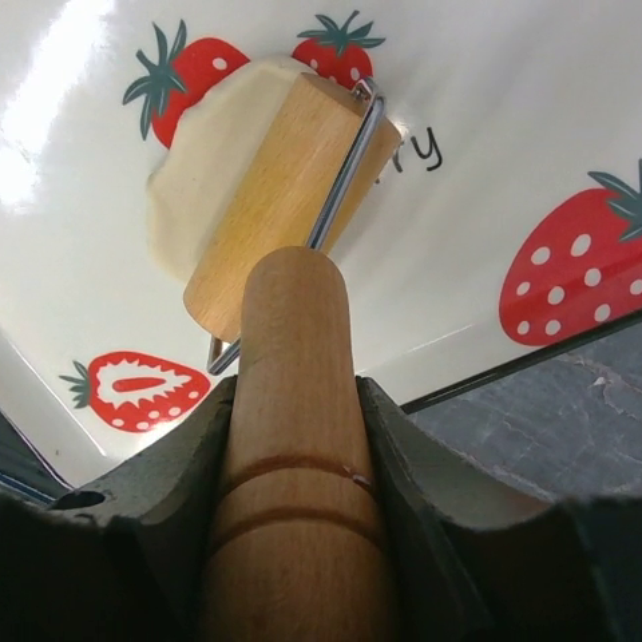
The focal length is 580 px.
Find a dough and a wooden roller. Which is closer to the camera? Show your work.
Dough: at (224, 126), depth: about 21.7 cm
Wooden roller: at (286, 181), depth: about 18.6 cm
Depths: 18.6 < 21.7
Answer: wooden roller
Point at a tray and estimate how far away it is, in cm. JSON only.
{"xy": [598, 181], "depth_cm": 22.8}
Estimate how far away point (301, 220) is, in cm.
19.3
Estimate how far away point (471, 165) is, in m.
0.23
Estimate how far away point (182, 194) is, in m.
0.23
